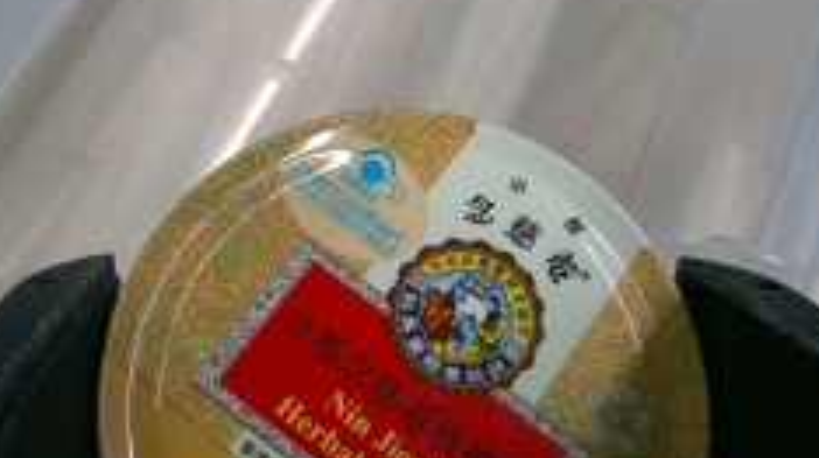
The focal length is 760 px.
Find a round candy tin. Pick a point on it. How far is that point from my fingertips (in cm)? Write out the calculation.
Where the fingertips would meet: pixel (390, 306), depth ≈ 11.4 cm
Round candy tin: pixel (404, 403), depth ≈ 8.2 cm
Forward = object depth - fingertip depth = 8.2 - 11.4 = -3.2 cm
Right of the fingertips ≈ -0.1 cm
Down from the fingertips ≈ 0.8 cm
Total distance = √(forward² + right² + down²) = √((-3.2)² + (-0.1)² + 0.8²) = 3.3 cm
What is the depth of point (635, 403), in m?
0.083
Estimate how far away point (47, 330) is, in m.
0.078
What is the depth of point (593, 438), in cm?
8.2
